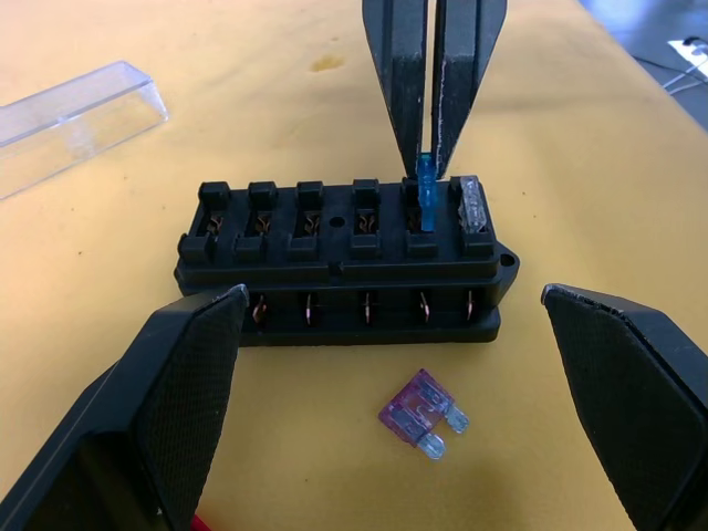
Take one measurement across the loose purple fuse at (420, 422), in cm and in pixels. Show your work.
Real size: about 1.8 cm
Edges: (402, 441), (449, 394)
Size in pixels = sqrt((449 - 402)^2 + (441 - 394)^2) = 66 px
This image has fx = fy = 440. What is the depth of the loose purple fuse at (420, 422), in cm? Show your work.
Depth = focal length * real size / size in pixels = 440 * 1.8 / 66 = 12.0 cm
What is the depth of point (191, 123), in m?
0.223
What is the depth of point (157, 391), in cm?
6.2
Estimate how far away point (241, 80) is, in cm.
24.8
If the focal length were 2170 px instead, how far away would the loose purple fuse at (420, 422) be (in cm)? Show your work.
Depth = focal length * real size / size in pixels = 2170 * 1.8 / 66 = 59.2 cm
